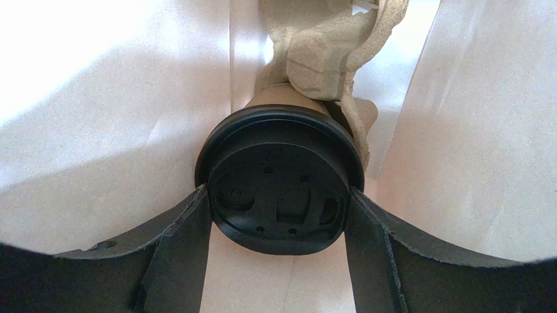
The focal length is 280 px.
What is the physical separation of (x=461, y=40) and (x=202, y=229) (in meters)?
0.187

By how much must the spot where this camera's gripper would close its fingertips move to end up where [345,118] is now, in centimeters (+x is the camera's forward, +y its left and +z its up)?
(1.6, -3.8, 4.3)

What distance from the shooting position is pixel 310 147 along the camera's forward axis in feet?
0.398

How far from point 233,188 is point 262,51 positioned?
0.103 meters

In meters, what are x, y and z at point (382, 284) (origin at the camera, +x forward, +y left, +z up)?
(0.087, -0.031, -0.039)

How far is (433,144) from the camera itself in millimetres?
214

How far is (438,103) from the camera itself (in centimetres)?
19.8

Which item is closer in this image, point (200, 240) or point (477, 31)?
point (200, 240)

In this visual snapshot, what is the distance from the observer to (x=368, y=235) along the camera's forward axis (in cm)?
10.0

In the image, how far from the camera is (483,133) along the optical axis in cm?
20.2

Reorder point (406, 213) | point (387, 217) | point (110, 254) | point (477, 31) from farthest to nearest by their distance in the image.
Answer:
1. point (406, 213)
2. point (477, 31)
3. point (387, 217)
4. point (110, 254)

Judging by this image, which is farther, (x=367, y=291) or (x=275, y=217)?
(x=275, y=217)

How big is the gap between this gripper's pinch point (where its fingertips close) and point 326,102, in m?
0.061

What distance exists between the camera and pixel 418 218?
0.240 meters

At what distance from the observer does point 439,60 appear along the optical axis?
0.600 ft

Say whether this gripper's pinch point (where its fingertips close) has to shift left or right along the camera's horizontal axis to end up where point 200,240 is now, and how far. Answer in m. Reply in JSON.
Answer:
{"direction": "left", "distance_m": 0.032}

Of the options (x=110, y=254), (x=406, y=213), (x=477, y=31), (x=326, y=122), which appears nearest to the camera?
(x=110, y=254)

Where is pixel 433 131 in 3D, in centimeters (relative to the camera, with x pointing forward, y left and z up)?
(20.9, -11.2, 2.1)

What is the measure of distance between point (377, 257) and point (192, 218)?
0.066 meters

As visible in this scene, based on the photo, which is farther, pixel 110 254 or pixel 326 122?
pixel 326 122

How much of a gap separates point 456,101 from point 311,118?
12.7 cm

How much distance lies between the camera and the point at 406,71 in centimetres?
19.1

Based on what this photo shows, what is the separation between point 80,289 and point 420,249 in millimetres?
75

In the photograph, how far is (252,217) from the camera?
0.137 meters

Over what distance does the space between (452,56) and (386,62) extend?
0.040 meters

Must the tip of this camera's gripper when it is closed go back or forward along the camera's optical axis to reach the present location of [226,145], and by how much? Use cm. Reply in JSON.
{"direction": "back", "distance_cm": 1.8}

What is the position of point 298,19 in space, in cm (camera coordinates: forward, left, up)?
(16.2, -0.9, 8.0)
